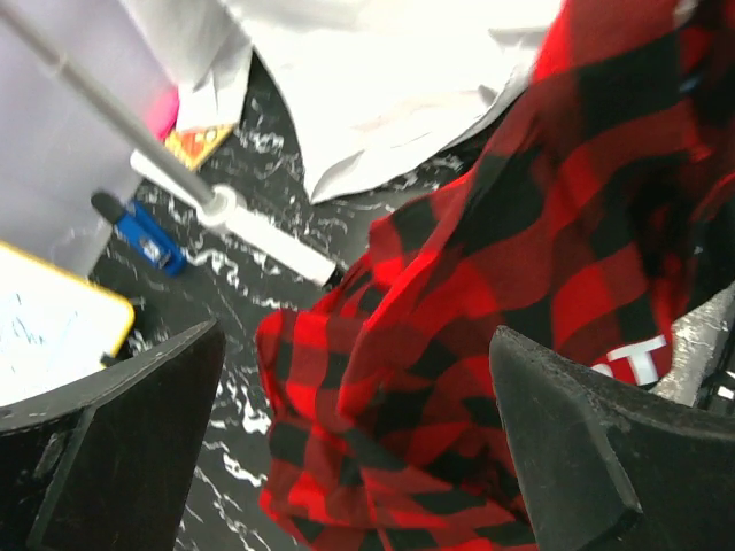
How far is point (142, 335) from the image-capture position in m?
0.567

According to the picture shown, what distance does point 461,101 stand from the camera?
47.1 centimetres

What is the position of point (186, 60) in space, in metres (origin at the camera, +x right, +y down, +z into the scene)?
(-0.232, -0.294, 0.599)

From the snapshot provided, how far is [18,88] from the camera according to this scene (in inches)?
20.19

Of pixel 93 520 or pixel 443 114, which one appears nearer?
pixel 93 520

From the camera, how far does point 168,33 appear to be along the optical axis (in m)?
0.559

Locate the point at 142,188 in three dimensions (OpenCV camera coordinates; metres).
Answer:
(-0.311, -0.129, 0.643)

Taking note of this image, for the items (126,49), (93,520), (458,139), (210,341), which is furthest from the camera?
(126,49)

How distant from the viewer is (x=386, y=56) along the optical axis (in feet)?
1.744

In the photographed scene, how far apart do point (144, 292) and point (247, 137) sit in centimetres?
24.7

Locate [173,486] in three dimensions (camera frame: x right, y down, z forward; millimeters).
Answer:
(-46, 52, 112)

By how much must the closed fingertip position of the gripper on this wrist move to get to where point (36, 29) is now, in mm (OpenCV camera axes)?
(-237, -203, 179)

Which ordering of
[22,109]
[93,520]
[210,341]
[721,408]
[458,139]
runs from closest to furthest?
[93,520] → [210,341] → [721,408] → [458,139] → [22,109]

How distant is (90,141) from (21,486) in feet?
2.133

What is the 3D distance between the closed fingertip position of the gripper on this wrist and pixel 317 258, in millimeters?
349

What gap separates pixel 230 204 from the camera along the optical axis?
0.544 metres

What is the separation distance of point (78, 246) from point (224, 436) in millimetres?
356

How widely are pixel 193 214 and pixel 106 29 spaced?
25.3 centimetres

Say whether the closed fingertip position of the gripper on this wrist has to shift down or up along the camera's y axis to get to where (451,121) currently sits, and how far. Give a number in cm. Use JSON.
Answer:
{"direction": "up", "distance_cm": 18.5}

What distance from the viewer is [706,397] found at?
1.185 ft

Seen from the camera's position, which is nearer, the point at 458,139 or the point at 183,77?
the point at 458,139

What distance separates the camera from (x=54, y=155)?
0.565 m

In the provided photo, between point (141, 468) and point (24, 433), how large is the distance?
0.038 metres

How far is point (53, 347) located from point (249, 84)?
1.392ft

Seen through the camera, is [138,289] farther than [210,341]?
Yes

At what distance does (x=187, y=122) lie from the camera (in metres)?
0.623

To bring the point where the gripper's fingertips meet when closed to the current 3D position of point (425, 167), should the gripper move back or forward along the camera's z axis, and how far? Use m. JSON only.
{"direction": "forward", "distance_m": 0.353}
